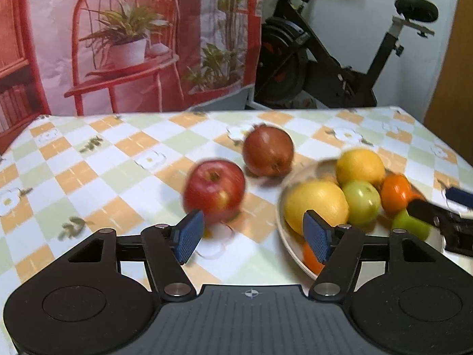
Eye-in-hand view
**Question:** Going from the red apple at (215, 189) to the orange at (396, 192), what are the camera-frame left/right, up/down and forward/back distances? Give it in inches. Use signs: + is right and up and forward. Answer in JSON.
**Answer:** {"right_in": 7.3, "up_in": -0.4, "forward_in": 0.5}

**Question:** In image coordinates, is the orange at (396, 192) located right or left of the plate at (318, 169)? Answer in JSON.
**Answer:** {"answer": "right"}

**Question:** Is the red apple narrow enough for a 0.9 inches grip? Answer in JSON.
**Answer:** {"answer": false}

**Question:** What displacement of the exercise bike at (286, 71), in camera-frame left/right, up/down and forward/back, would make it coincide with the red apple at (215, 189)? Give it in inches. Positive means right and up and forward. Answer in JSON.
**Answer:** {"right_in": -8.5, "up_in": -18.7, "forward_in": -42.5}

